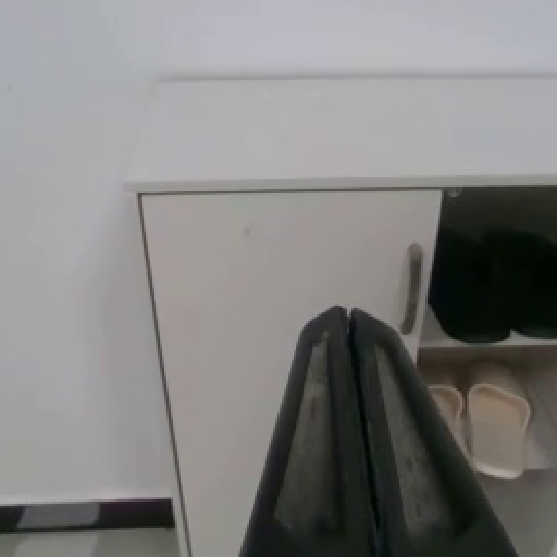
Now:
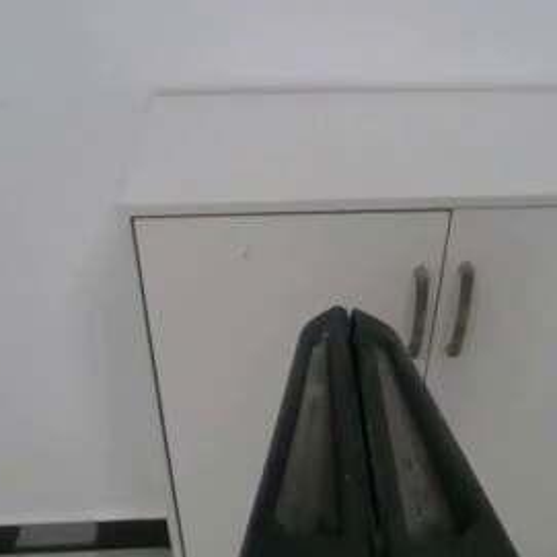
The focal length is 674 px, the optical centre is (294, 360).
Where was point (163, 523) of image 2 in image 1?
[167, 503]
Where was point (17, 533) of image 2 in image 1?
[21, 512]
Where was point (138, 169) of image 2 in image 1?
[144, 150]
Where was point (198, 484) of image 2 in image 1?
[200, 457]
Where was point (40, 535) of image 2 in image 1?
[43, 515]
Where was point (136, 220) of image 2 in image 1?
[143, 197]
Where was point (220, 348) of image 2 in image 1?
[222, 323]
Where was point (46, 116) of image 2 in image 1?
[53, 101]
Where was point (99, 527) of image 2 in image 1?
[102, 507]
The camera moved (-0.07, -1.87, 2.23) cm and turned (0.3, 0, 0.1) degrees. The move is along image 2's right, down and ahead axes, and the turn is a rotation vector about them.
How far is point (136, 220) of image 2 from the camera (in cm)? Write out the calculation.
Match in image 1: (143, 197)
Lens distortion: small
Without the rotation = (143, 197) rotated by (-0.3, 0, -0.1) degrees = (143, 201)
Shift in y = 201 - 220 = -19 px
Pixels from centre = 201 - 360 = -159 px
Depth = (focal length * move down - pixels from centre * move ahead) / shift = (674 * (-1.87) - (-159) * 2.23) / (-19) = (-1260.38 - (-354.57)) / (-19) = -905.81 / (-19) = 47.7 cm
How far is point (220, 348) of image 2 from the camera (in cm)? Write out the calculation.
Match in image 1: (222, 323)
Lens distortion: small
Without the rotation = (222, 323) rotated by (-0.3, 0, -0.1) degrees = (222, 327)
Shift in y = 327 - 348 = -21 px
Pixels from centre = 327 - 360 = -33 px
Depth = (focal length * move down - pixels from centre * move ahead) / shift = (674 * (-1.87) - (-33) * 2.23) / (-21) = (-1260.38 - (-73.59)) / (-21) = -1186.79 / (-21) = 56.5 cm
